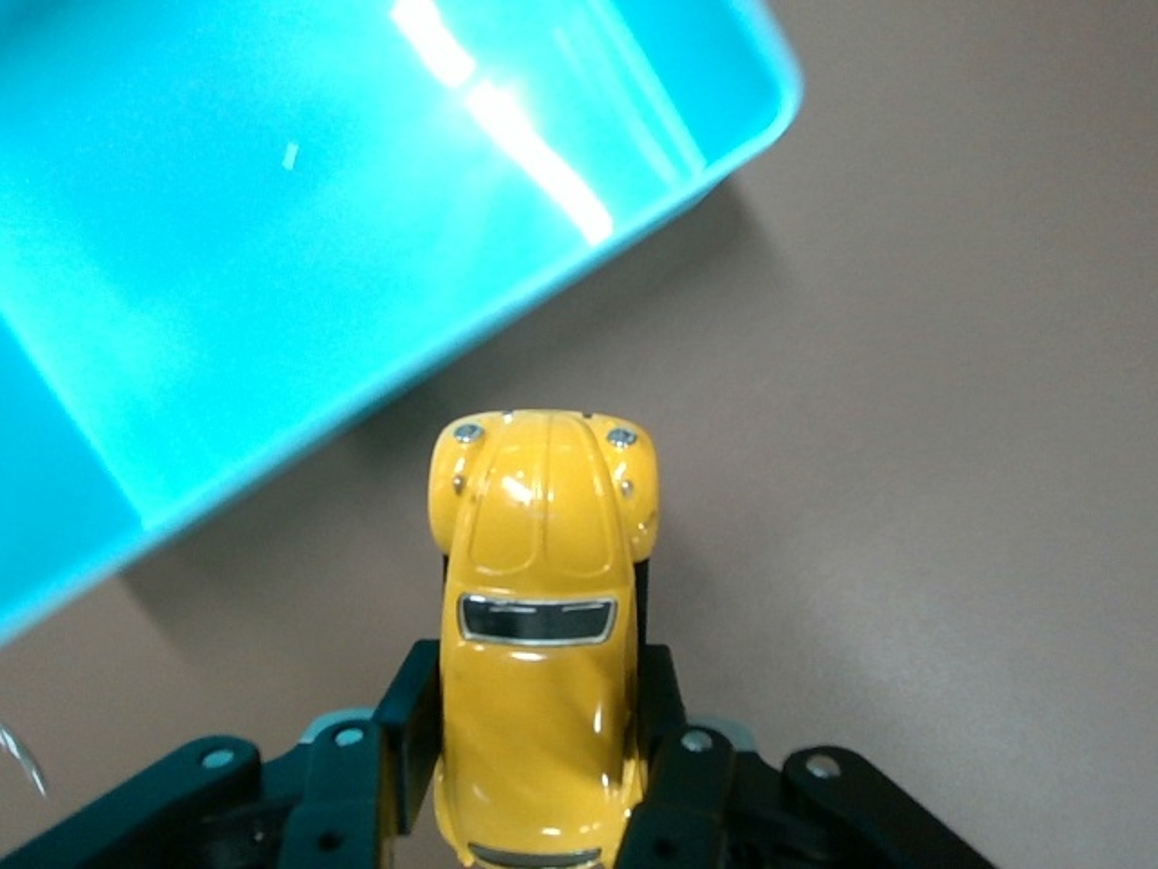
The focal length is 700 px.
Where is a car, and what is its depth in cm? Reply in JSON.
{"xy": [540, 625], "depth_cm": 13.1}
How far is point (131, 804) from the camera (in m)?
0.097
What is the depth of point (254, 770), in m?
0.110
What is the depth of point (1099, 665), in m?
0.319
